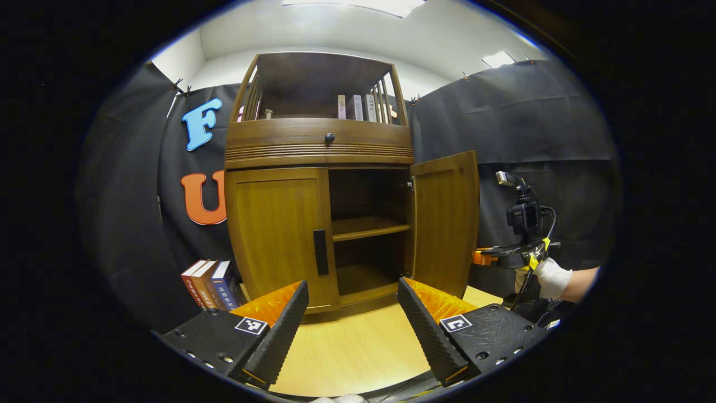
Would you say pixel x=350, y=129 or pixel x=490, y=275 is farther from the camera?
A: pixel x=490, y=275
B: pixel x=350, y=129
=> A
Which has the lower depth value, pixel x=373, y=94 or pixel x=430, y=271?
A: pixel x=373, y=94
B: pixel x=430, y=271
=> B
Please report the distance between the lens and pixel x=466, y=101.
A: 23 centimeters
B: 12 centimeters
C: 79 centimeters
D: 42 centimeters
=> C
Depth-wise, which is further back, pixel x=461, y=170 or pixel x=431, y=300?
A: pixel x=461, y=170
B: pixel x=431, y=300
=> A
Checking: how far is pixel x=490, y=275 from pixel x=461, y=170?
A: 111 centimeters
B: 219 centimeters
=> A
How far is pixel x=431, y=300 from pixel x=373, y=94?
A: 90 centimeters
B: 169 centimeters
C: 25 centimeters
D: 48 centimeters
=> A
